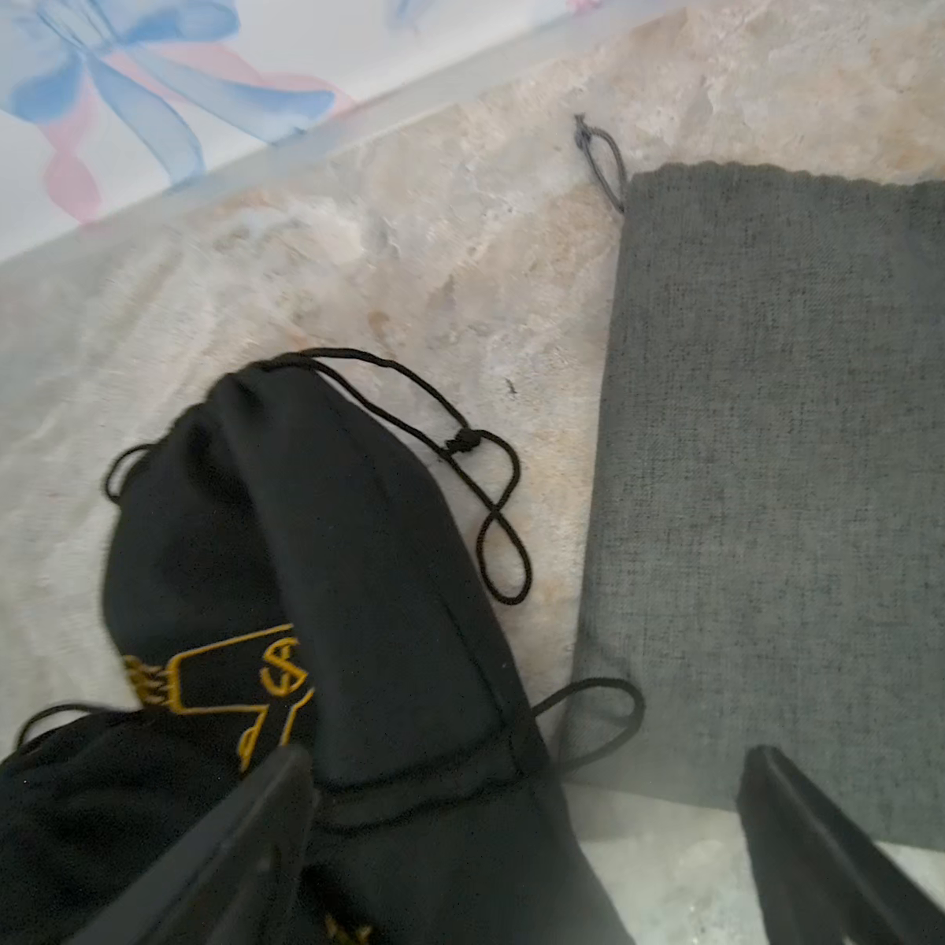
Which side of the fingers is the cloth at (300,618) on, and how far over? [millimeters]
left: 69 mm

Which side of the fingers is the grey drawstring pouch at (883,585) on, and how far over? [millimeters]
right: 123 mm

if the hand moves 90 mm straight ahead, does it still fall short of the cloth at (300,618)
no

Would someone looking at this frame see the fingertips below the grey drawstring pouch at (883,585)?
yes

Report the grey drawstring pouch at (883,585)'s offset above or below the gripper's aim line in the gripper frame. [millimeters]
down: 29 mm

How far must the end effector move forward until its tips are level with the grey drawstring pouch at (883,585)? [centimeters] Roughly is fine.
9 cm

